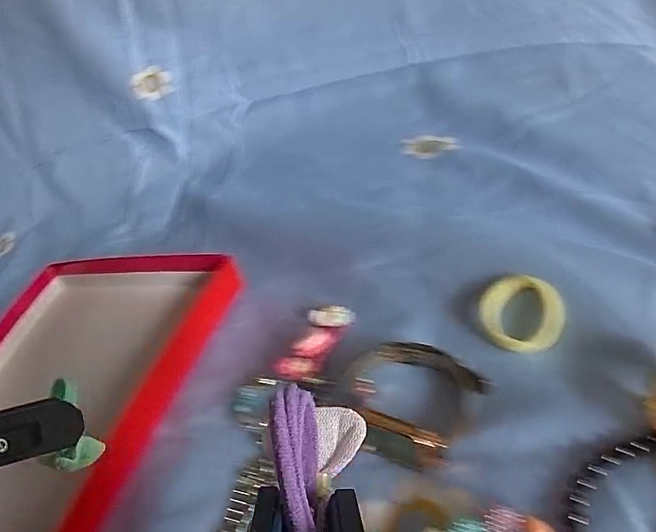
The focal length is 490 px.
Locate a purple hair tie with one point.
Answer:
[296, 466]

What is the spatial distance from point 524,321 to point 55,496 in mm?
272

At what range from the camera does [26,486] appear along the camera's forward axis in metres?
0.24

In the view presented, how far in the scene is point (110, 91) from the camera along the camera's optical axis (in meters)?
0.53

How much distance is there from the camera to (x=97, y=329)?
0.34m

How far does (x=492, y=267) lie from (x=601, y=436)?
108 mm

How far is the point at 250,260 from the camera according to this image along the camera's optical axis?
0.36 m

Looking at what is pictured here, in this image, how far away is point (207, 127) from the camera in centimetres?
51.9

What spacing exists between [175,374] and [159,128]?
35.7 cm

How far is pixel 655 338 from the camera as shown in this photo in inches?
7.29

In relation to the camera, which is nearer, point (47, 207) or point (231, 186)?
point (231, 186)

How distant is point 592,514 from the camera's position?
14.3cm

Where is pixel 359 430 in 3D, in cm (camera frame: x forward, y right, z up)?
(14.0, 1.0, -4.9)

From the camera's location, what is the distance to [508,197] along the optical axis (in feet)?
1.01

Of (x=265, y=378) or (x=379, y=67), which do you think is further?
(x=379, y=67)

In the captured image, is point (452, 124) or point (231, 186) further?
point (231, 186)

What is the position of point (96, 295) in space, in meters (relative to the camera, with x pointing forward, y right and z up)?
(0.380, -0.194, -0.018)

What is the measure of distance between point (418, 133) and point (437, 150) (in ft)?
0.13
